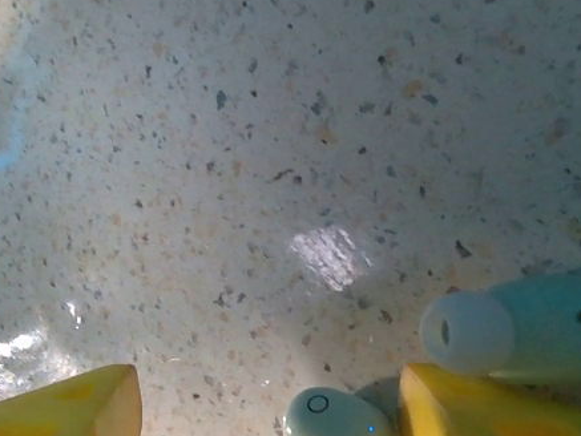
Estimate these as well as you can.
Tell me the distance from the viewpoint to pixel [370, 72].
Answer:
about 98 millimeters
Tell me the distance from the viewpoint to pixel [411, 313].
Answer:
about 97 millimeters
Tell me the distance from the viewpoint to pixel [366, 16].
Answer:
about 98 millimeters
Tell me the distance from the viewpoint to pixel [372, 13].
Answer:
about 97 millimeters
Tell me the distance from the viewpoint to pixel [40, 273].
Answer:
about 174 millimeters
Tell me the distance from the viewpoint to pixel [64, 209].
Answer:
about 163 millimeters
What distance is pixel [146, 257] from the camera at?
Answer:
about 141 millimeters
